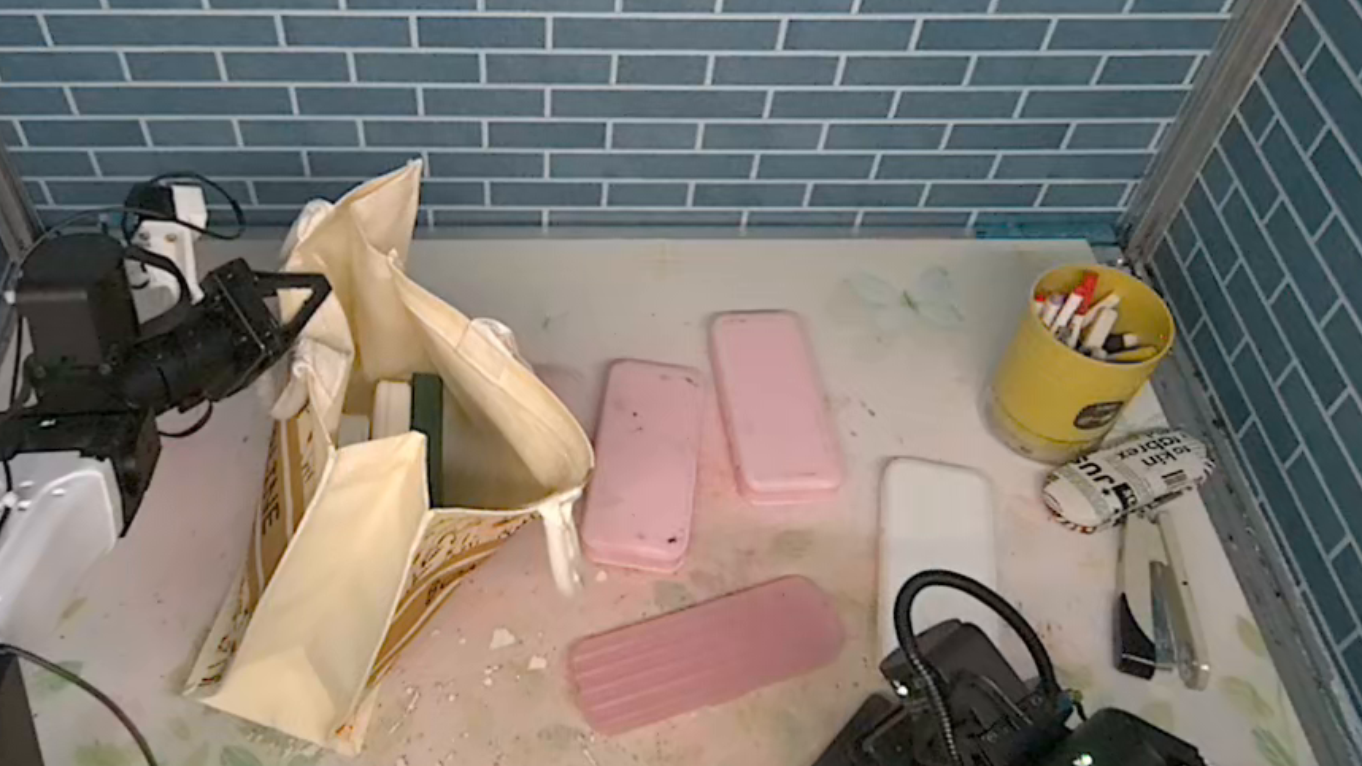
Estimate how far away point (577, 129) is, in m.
1.161
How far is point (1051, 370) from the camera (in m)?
0.966
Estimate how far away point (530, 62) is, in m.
1.102
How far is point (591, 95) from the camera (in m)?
1.135
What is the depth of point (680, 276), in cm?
122.3
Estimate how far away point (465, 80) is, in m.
1.122
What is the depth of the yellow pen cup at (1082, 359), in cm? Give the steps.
True size: about 17.1 cm
Opposite edges: (1043, 451), (1121, 267)
Apparent size = sqrt((1121 - 1043)^2 + (451 - 267)^2) = 200 px
Focal length: about 1170 px
Distance from the camera = focal length * true size / apparent size = 1170 * 17.1 / 200 = 100.0 cm
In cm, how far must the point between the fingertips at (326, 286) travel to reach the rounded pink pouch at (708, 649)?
42.4
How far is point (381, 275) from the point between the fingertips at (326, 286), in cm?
4.3
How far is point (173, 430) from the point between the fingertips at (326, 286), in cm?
15.3
